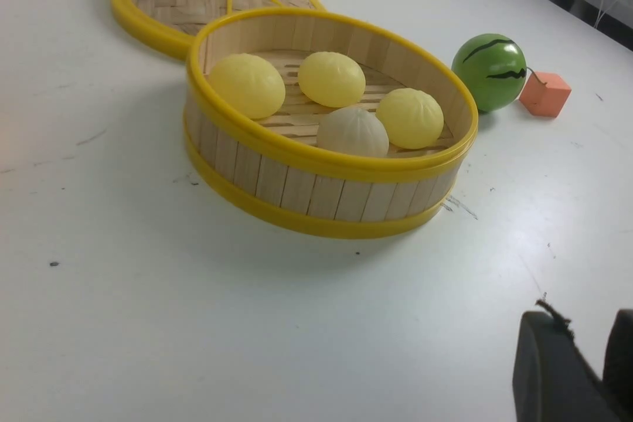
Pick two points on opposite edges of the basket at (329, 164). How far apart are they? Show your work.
Real size ≈ 18.7 cm
Opposite edges: (190, 89), (462, 161)
Size in the image = √((462 - 190)² + (161 - 89)²) = 281 px
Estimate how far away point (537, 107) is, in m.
0.581
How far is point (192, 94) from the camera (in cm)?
34.7
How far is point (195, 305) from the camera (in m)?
0.291
